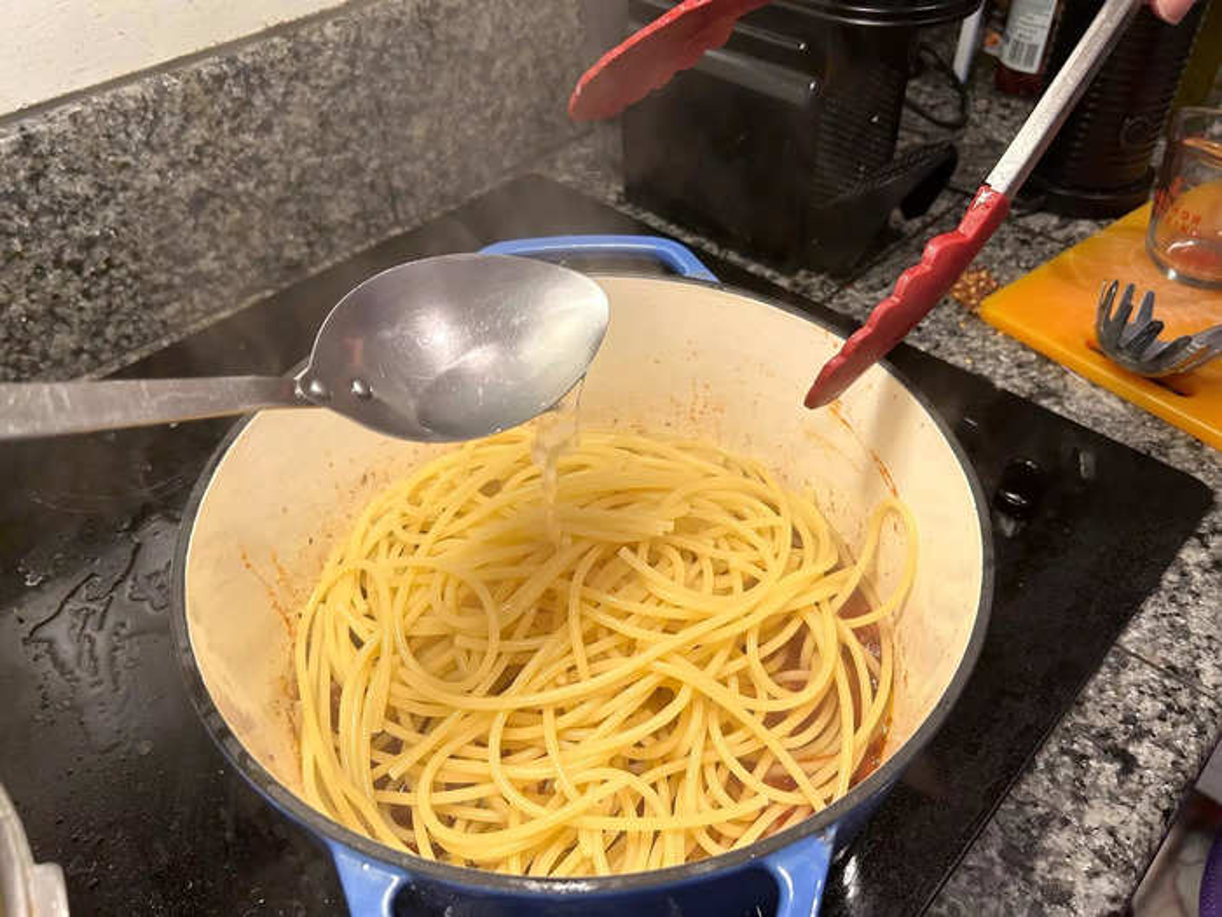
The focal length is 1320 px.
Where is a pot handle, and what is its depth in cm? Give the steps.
Location: (610, 247)
Edge pixels: (484, 248), (713, 273)
Size in the image = sqrt((713 - 484)^2 + (273 - 248)^2) = 230 px
Physical size ≈ 8.6 cm
Depth = focal length * physical size / size in the image = 1320 * 8.6 / 230 = 49.4 cm
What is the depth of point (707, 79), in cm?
55.0
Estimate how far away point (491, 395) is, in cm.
43.9
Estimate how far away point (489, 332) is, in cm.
44.8
